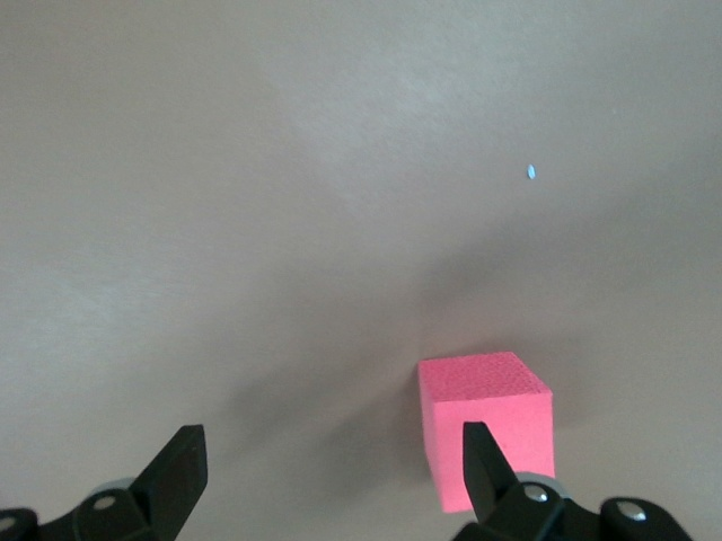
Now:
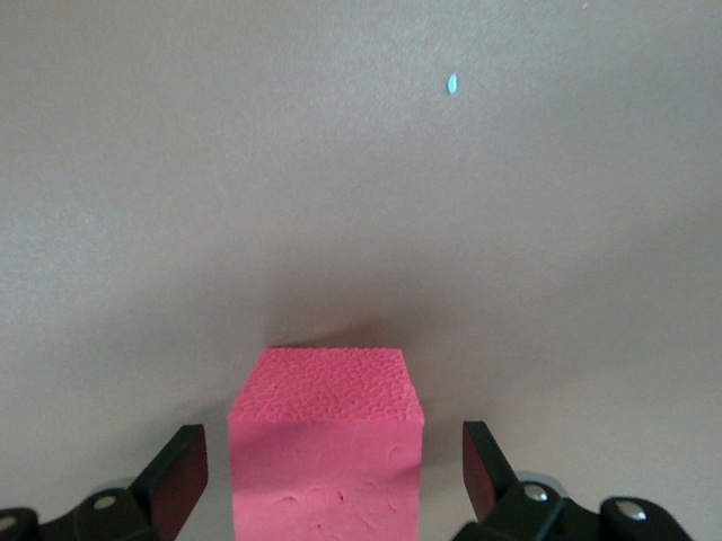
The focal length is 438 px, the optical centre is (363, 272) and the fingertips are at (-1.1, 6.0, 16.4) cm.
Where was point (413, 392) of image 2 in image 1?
[536, 377]
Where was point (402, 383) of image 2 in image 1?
[526, 373]
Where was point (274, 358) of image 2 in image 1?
[431, 366]
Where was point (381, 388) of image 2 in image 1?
[515, 376]
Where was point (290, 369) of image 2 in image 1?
[447, 371]
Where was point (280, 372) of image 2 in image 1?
[442, 374]
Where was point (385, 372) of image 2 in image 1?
[511, 367]
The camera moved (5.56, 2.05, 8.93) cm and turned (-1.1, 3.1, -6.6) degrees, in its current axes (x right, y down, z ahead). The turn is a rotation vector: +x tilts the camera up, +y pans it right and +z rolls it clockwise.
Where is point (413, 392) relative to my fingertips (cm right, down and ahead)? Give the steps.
In image 1: (536, 377)
Lens distortion: small
Corrected for the turn = (536, 377) rotated by (1.1, -3.1, 6.6) degrees = (496, 384)
Disparity in x = 496 - 413 = 83 px
Pixels from centre = 496 - 363 = 133 px
Depth = (focal length · move right - pixels from centre · move ahead) / disparity = (438 · 5.56 - 133 · 8.93) / 83 = (2435.28 - 1187.69) / 83 = 1247.59 / 83 = 15.0 cm
Right of the camera = (x - centre x) · depth / focal length = (413 - 363) · 15.0 / 438 = 1.7 cm
Down from the camera = (y - centre y) · depth / focal length = (392 - 272) · 15.0 / 438 = 4.1 cm
From the fingertips = (right, down, depth) - fingertips = (1.7, 4.1, 15.0) - (-1.1, 6.0, 16.4) = (2.8, -1.9, -1.4) cm
Between the fingers? no
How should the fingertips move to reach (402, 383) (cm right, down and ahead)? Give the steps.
In image 1: (526, 373)
Lens distortion: small
Corrected for the turn = (526, 373) rotated by (1.1, -3.1, 6.6) degrees = (487, 379)
Disparity in x = 487 - 402 = 85 px
Pixels from centre = 487 - 363 = 124 px
Depth = (focal length · move right - pixels from centre · move ahead) / disparity = (438 · 5.56 - 124 · 8.93) / 85 = (2435.28 - 1107.32) / 85 = 1327.96 / 85 = 15.6 cm
Right of the camera = (x - centre x) · depth / focal length = (402 - 363) · 15.6 / 438 = 1.4 cm
Down from the camera = (y - centre y) · depth / focal length = (383 - 272) · 15.6 / 438 = 4.0 cm
From the fingertips = (right, down, depth) - fingertips = (1.4, 4.0, 15.6) - (-1.1, 6.0, 16.4) = (2.5, -2.0, -0.8) cm
Between the fingers? no
